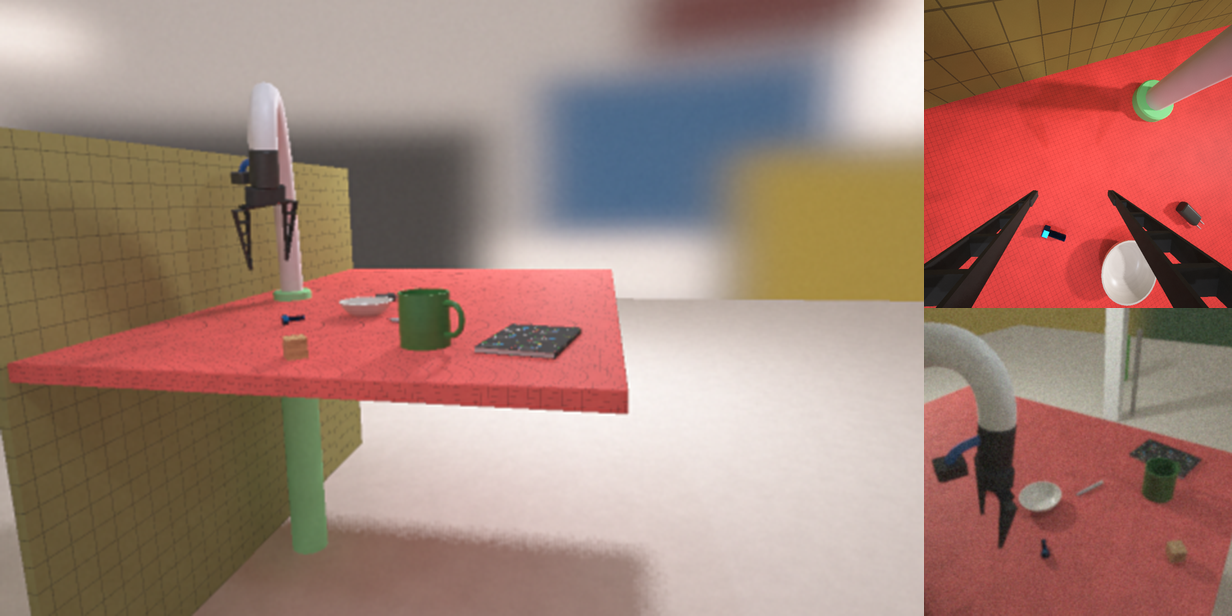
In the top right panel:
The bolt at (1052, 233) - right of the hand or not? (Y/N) N
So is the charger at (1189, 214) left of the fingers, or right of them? right
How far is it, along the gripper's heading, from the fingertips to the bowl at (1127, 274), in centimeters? 7.7 centimeters
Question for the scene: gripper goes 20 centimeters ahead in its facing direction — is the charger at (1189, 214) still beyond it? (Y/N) N
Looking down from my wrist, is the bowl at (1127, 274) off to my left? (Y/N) N
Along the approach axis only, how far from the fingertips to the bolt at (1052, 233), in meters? 0.070 meters
